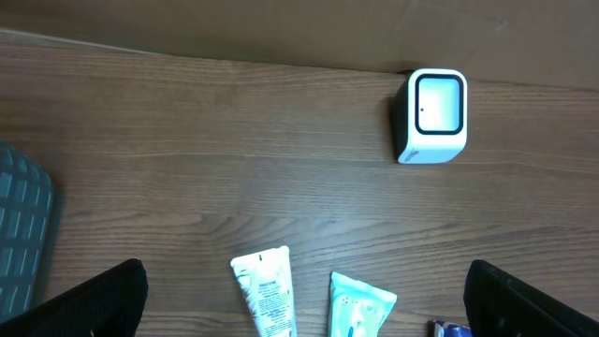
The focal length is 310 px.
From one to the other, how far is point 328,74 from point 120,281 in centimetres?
48.0

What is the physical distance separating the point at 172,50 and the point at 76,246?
31.8 cm

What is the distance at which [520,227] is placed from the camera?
47.2cm

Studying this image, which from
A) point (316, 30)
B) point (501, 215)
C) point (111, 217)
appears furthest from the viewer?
point (501, 215)

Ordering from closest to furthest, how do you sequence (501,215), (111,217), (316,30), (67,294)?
(67,294), (111,217), (316,30), (501,215)

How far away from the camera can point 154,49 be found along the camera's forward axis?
1.583 ft

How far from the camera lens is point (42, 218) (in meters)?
0.36

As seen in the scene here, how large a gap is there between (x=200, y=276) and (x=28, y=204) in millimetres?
209

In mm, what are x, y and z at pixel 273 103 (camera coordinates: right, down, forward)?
(-42, -105, 484)

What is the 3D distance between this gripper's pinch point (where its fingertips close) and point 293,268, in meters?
0.33

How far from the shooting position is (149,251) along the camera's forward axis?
0.40 metres

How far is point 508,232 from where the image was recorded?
46.7 centimetres

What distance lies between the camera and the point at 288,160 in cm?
45.8

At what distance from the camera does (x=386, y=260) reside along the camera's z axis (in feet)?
1.42

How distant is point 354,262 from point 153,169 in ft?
1.02

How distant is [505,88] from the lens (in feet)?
1.80

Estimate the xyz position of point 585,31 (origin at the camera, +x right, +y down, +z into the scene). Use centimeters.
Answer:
(40.2, -19.5, 42.5)

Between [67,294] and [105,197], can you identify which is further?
[105,197]

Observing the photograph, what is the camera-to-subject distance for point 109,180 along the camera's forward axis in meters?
0.42

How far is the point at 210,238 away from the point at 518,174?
0.50 m

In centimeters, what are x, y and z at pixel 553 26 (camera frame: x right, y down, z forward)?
(35.1, -19.8, 41.8)

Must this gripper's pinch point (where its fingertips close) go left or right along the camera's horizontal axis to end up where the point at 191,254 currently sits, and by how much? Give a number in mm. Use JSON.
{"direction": "left", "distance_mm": 144}

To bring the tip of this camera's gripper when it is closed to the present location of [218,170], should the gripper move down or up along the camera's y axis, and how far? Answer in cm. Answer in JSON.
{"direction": "up", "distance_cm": 3.2}

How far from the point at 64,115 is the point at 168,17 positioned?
0.681ft

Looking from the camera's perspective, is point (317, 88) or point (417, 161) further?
point (317, 88)

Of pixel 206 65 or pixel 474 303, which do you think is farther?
pixel 206 65

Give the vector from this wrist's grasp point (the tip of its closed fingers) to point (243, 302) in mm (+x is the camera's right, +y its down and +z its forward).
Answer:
(-72, 139, 298)
